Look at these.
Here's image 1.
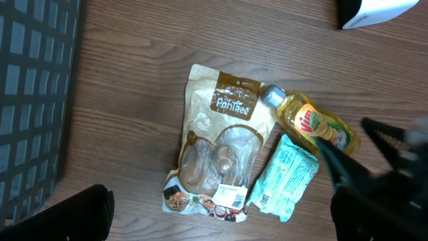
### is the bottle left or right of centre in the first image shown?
right

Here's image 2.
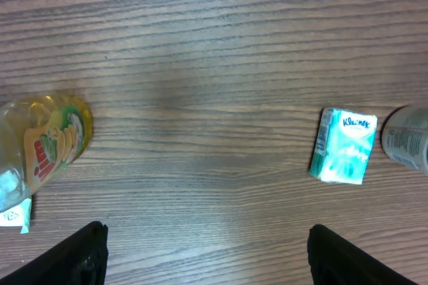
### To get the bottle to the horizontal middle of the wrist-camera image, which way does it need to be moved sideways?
right

